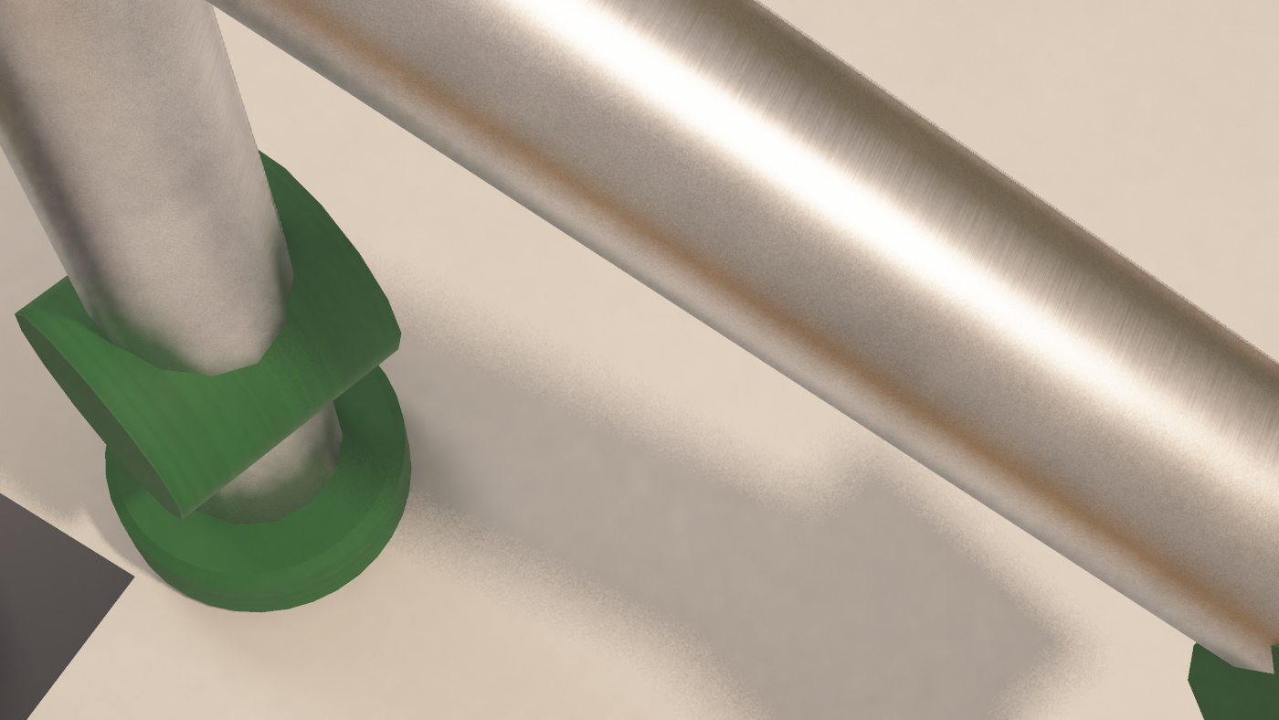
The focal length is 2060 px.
Distance (point x=25, y=171, point x=1184, y=528) (centimeters)	31.0
est. distance point x=1135, y=211 to point x=608, y=104 (centimeters)	49.0
point x=583, y=209 depth (from camera) (centimeters)	43.1
range to point x=1135, y=211 (centimeters)	85.6
farther of point x=432, y=117 and point x=25, y=171	point x=25, y=171
distance from camera to point x=1184, y=528 (centimeters)	45.3
point x=608, y=104 range from camera (centimeters)	41.4
point x=971, y=241 depth (centimeters)	43.4
